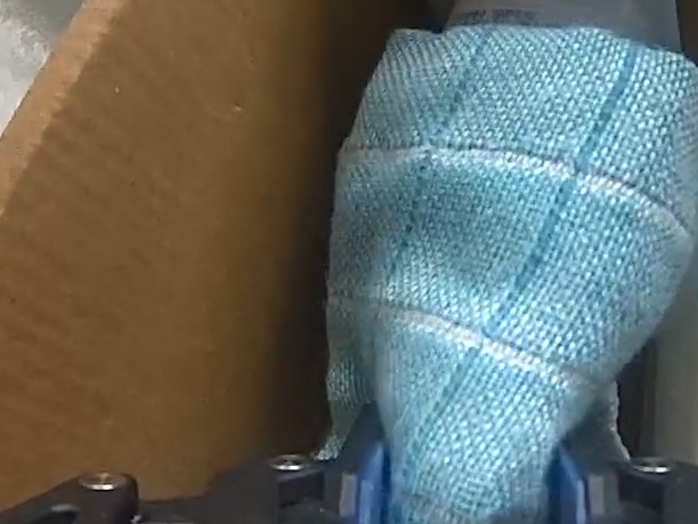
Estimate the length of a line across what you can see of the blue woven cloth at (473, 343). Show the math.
True size ~ 5.3 cm
Opposite edges: (326, 328), (630, 360)
Size in pixels = sqrt((630 - 326)**2 + (360 - 328)**2) = 306 px
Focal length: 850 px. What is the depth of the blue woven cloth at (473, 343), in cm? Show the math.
Depth = focal length * true size / size in pixels = 850 * 5.3 / 306 = 14.7 cm
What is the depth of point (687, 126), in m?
0.144
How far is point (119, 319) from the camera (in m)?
0.147
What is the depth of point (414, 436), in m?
0.123
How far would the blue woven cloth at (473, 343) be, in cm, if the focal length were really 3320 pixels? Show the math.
Depth = focal length * true size / size in pixels = 3320 * 5.3 / 306 = 57.5 cm
